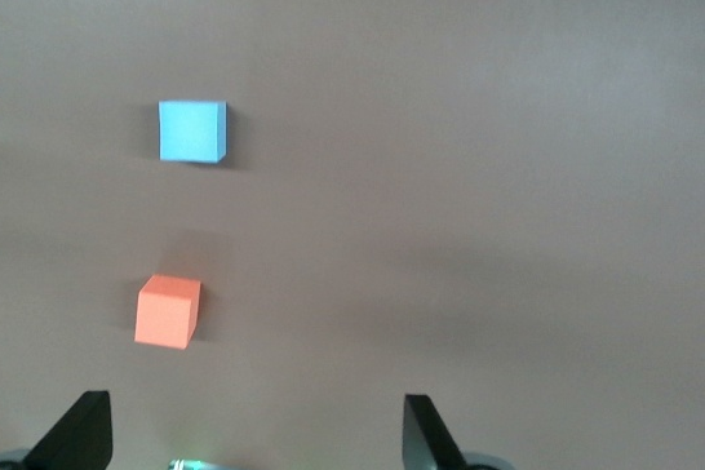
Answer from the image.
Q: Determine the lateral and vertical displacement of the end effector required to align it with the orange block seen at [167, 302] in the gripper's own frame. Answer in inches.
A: left 5.2 inches, down 3.1 inches
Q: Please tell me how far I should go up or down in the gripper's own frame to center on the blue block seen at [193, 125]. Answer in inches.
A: up 4.7 inches
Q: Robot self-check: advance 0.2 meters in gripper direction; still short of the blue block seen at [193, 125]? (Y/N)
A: Y
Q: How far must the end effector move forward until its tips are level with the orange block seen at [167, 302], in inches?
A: 16.0 inches
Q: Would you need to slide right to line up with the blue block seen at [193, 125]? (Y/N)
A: N
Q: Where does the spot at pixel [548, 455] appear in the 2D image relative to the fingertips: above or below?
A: below
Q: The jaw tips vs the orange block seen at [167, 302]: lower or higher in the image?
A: lower
